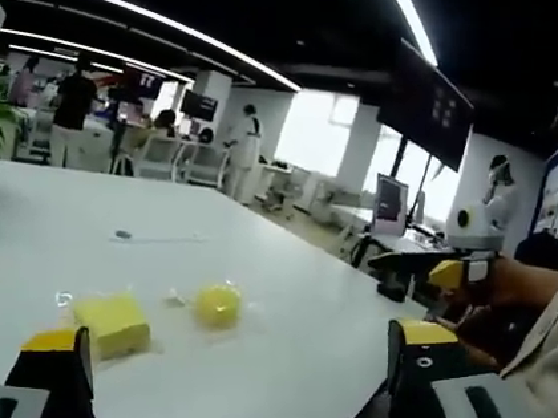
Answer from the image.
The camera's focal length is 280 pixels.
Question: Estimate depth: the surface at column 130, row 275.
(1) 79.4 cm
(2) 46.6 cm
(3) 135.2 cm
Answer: 2

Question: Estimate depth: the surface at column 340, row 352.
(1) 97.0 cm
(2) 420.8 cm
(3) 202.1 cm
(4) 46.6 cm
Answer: 4

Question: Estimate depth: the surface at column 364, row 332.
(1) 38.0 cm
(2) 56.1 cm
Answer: 2

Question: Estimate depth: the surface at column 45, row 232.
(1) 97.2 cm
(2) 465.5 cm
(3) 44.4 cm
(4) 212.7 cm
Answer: 3

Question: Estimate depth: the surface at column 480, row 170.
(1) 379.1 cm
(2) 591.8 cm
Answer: 1

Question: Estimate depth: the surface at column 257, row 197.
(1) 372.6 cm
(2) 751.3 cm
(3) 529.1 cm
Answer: 3

